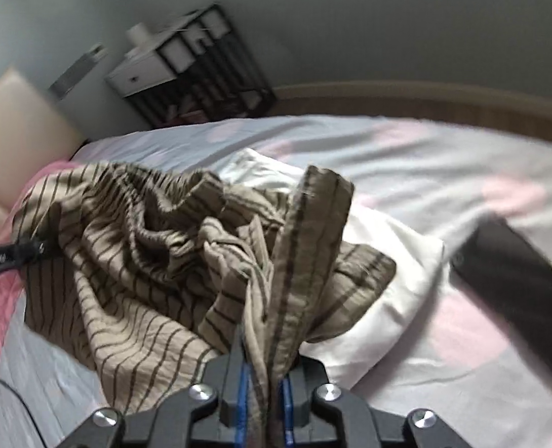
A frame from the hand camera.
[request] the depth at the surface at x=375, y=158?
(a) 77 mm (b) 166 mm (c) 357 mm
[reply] c
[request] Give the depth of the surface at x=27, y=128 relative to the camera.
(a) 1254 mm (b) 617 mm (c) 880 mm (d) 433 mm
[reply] c
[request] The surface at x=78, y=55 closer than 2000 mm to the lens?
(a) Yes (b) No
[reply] a
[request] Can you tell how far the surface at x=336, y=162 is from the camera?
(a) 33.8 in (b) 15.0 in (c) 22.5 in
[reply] b
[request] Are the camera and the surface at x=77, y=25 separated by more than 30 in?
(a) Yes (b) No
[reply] a
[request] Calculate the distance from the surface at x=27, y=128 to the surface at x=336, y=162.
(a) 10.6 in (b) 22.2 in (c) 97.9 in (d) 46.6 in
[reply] d
